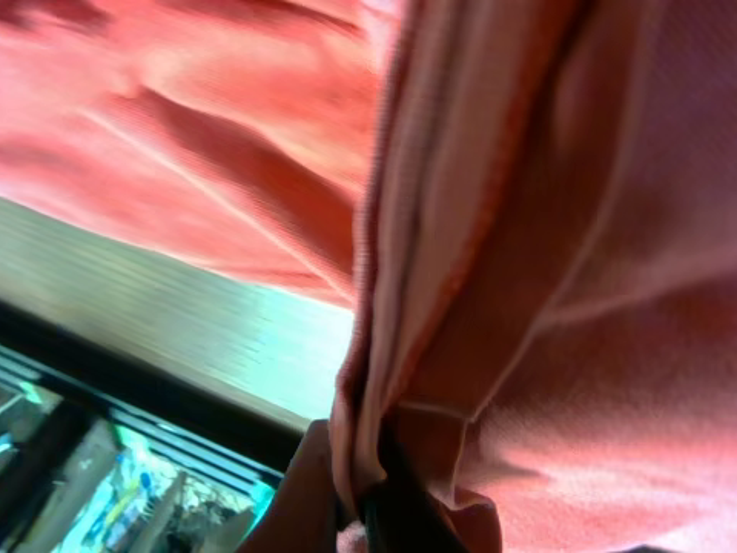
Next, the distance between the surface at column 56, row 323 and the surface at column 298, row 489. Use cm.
Approximately 23.4 cm
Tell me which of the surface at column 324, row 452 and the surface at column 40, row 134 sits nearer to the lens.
The surface at column 324, row 452
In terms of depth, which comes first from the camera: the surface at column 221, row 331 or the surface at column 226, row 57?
The surface at column 226, row 57
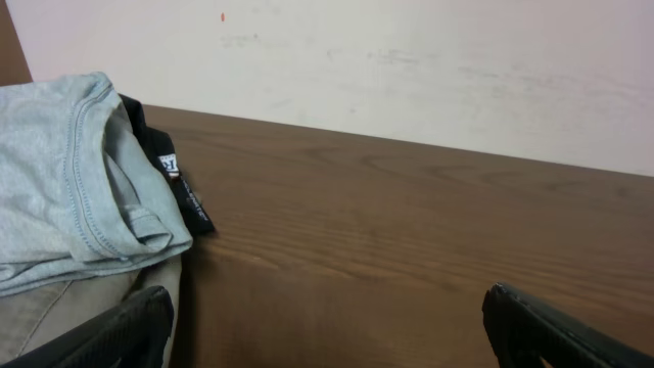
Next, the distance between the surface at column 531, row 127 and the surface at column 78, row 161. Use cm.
Approximately 64.9 cm
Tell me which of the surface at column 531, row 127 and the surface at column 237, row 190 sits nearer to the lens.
The surface at column 237, row 190
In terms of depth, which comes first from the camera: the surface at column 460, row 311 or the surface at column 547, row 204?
The surface at column 460, row 311
